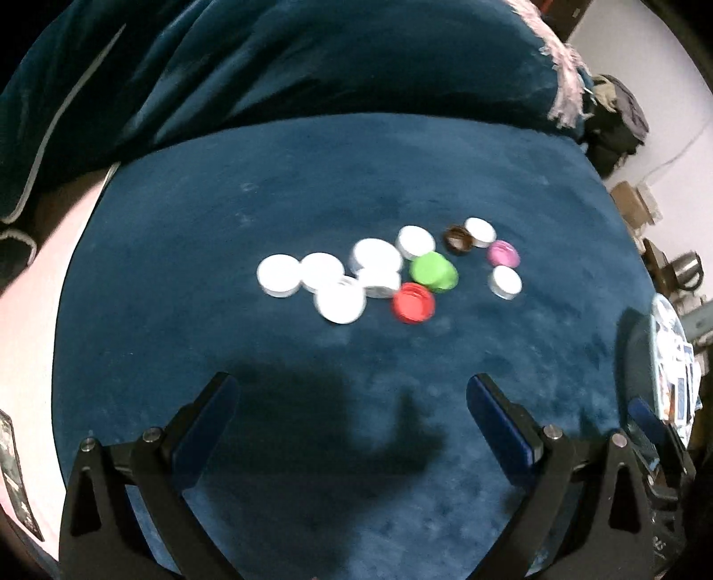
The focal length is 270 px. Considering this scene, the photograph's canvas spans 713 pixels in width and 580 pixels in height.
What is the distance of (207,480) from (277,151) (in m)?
0.304

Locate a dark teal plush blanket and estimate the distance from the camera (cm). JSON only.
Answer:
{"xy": [356, 188], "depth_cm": 24.9}

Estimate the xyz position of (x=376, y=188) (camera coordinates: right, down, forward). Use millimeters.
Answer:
(21, -107, 254)

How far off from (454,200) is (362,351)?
0.634 ft

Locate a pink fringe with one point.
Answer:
(566, 75)

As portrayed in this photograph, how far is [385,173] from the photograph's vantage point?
0.873ft

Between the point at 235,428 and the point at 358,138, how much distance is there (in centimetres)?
31.4

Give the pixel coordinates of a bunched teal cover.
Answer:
(285,62)

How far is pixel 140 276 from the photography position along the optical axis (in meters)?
0.174

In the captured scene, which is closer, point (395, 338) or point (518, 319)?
point (395, 338)

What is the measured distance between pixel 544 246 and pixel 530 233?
2.5 cm

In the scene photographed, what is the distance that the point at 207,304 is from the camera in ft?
0.581

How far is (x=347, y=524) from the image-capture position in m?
0.132

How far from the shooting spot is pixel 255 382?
16.2 cm

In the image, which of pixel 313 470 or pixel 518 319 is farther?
pixel 518 319

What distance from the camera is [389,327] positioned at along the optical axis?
194 mm

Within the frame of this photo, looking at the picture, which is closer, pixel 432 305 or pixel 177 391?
pixel 177 391

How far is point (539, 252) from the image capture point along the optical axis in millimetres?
265

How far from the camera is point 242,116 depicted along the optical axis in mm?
259

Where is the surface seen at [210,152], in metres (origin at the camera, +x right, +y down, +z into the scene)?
(-0.163, -0.163, 0.245)
